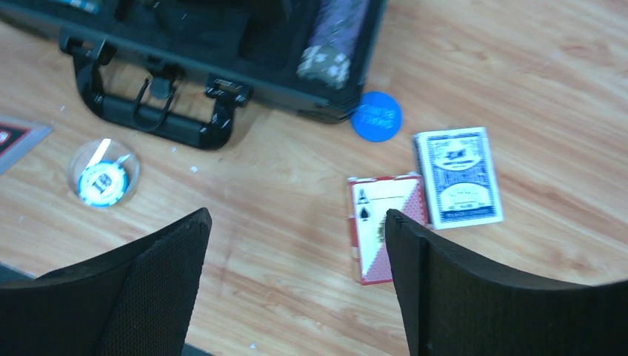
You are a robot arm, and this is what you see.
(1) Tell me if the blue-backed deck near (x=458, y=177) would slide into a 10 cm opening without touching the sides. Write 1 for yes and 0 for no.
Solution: 1
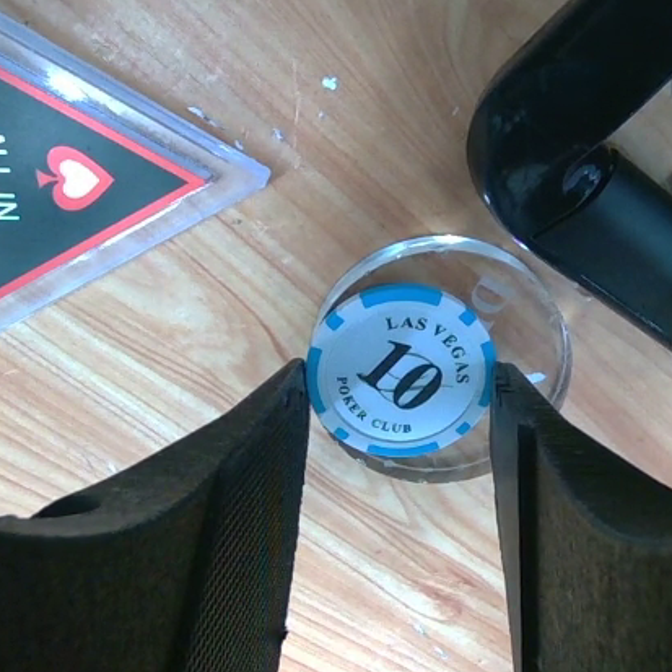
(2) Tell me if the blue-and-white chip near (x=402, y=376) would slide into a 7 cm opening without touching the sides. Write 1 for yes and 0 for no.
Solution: 1
